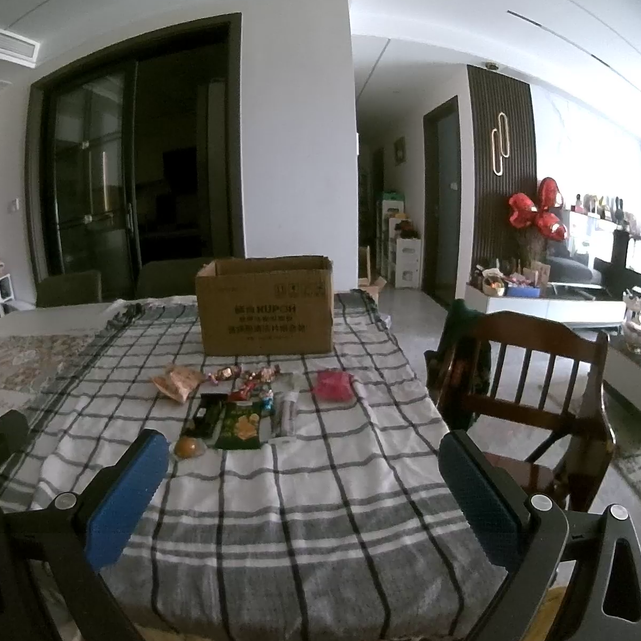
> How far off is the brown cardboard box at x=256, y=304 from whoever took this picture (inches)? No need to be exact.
roughly 22 inches
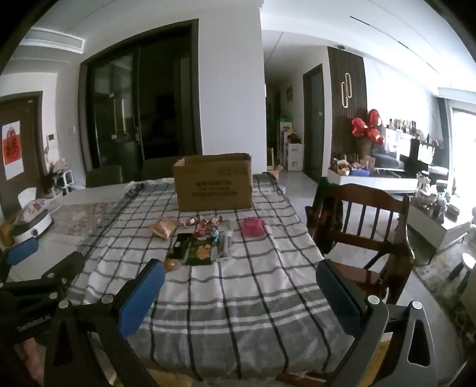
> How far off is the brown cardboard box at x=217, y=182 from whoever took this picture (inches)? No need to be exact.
roughly 21 inches
